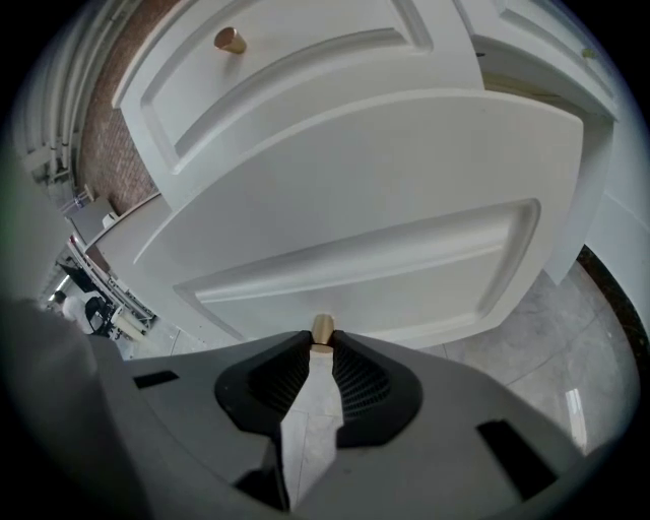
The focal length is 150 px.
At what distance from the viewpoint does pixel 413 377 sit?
49mm

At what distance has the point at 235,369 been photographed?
0.168 feet

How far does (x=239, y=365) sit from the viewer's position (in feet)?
0.179

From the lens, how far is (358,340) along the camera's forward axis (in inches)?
3.45

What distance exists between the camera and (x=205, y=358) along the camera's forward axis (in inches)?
2.11

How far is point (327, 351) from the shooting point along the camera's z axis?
0.342ft

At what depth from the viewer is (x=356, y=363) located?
3.05 inches
